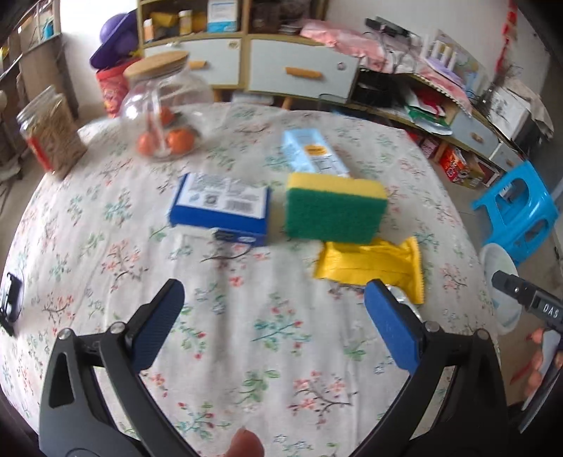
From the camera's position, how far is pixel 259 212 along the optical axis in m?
0.20

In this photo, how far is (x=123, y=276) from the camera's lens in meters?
0.16

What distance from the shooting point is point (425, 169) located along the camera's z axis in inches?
12.51

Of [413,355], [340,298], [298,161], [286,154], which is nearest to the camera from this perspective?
[413,355]

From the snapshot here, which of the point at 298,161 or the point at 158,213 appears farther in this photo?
the point at 298,161

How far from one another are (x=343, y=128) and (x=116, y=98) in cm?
90.1

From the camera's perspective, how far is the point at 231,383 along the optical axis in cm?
13.1

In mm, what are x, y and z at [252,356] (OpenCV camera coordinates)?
(-17, 107, 147)

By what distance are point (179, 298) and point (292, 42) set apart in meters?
0.74

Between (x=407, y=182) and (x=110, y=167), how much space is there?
445 mm

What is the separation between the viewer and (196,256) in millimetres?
186

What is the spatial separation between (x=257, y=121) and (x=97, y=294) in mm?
320

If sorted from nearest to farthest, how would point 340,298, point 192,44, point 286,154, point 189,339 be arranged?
point 189,339 → point 340,298 → point 286,154 → point 192,44

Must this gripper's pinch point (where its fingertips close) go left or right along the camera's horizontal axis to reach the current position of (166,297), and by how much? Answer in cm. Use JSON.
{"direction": "left", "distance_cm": 4.9}

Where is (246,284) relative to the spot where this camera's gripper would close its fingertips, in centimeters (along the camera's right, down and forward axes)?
(-2.3, 2.0, 5.2)

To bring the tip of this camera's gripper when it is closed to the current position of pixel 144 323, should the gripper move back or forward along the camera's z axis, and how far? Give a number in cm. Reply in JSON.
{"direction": "back", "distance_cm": 6.4}

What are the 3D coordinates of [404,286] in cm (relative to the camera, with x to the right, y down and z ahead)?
(13.1, 6.5, 18.1)

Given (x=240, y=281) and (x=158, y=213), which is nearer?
(x=240, y=281)

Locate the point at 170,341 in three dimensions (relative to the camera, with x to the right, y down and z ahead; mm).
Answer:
(-83, 97, 141)

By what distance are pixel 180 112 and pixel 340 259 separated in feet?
0.77

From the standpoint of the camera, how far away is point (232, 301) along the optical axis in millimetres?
172

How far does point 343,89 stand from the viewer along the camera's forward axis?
640 mm

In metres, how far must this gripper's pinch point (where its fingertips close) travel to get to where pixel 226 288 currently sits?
0.07

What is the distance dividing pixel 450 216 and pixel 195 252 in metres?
0.36

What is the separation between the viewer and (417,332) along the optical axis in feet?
0.20

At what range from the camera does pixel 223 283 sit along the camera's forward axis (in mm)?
178

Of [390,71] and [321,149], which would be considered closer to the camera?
[321,149]
